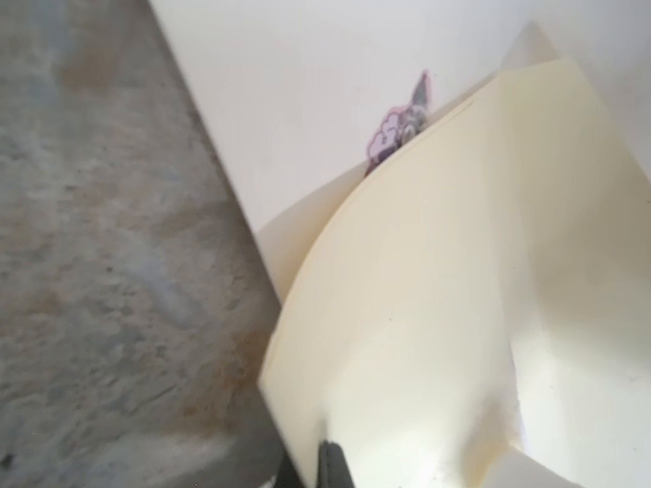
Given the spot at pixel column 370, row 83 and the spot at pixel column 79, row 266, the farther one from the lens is the spot at pixel column 370, row 83.
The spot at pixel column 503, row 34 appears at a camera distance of eleven centimetres.
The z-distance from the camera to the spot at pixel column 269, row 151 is eight centimetres.
